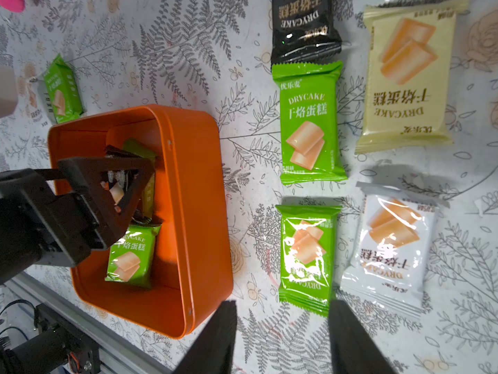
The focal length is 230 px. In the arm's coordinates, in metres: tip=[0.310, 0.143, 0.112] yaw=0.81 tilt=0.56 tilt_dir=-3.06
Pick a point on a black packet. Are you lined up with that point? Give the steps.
Black packet: at (305, 36)
Where the gripper would land: (332, 243)
Gap right in the picture ≈ -0.021 m
Gap up in the picture ≈ 0.135 m
Picture right, in the arm's axes = (cos(yaw), sin(yaw)) = (cos(0.81), sin(0.81)) = (0.689, 0.724)
Picture up, in the arm's axes = (-sin(yaw), cos(yaw)) = (-0.724, 0.689)
Move = gap right · picture right + gap up · picture up = -0.021 · (0.689, 0.724) + 0.135 · (-0.724, 0.689) = (-0.112, 0.078) m
New position = tip + move = (0.310, 0.143) + (-0.112, 0.078) = (0.198, 0.221) m
Length of the move = √((-0.112)² + 0.078²) = 0.136 m
Lined up (within 0.02 m)? 0.136 ≥ 0.02, so no
